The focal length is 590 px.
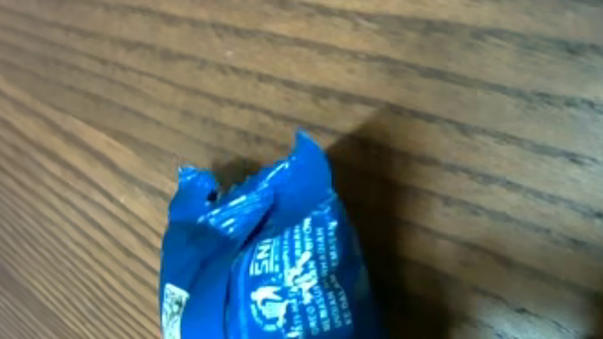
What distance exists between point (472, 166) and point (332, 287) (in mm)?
32

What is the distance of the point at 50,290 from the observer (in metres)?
0.212

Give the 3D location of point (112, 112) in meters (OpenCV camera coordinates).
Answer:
(-0.049, -0.015, 0.167)

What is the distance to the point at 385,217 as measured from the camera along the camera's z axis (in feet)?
0.372

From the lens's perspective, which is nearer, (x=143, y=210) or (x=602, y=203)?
(x=602, y=203)

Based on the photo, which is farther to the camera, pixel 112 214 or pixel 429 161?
pixel 112 214

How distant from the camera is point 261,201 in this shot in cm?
10.2

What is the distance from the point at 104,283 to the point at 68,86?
0.059 meters

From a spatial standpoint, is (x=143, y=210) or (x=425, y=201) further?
(x=143, y=210)

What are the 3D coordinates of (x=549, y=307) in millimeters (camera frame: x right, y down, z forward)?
(42, 23, 94)

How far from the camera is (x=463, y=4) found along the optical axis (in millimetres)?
96

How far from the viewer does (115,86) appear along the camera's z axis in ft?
0.535

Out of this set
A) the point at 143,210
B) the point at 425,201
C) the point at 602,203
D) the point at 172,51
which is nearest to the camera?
the point at 602,203

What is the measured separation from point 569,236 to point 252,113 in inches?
2.82

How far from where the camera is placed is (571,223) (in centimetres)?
8.9

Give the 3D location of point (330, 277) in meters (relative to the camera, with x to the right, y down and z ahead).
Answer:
(0.005, 0.017, 0.090)

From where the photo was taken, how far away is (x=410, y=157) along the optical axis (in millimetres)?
107

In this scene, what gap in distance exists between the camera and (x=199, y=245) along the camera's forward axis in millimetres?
107

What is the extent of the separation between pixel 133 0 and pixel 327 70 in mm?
60

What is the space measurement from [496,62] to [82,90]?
121 mm

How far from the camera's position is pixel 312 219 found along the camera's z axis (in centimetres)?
9.5

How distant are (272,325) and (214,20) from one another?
73 mm

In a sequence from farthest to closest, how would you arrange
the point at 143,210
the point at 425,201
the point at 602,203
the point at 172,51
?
1. the point at 143,210
2. the point at 172,51
3. the point at 425,201
4. the point at 602,203
